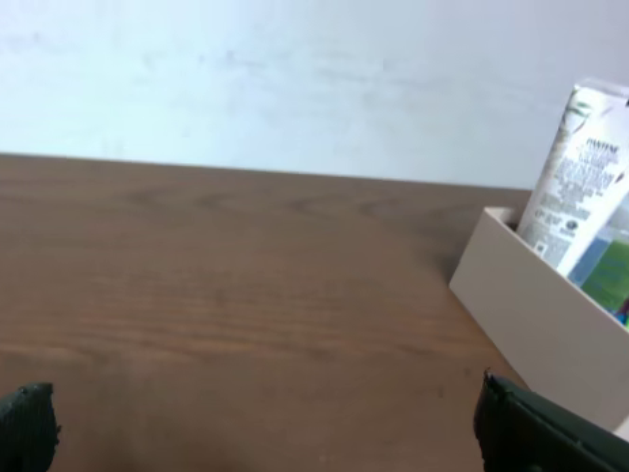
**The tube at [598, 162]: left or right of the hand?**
right

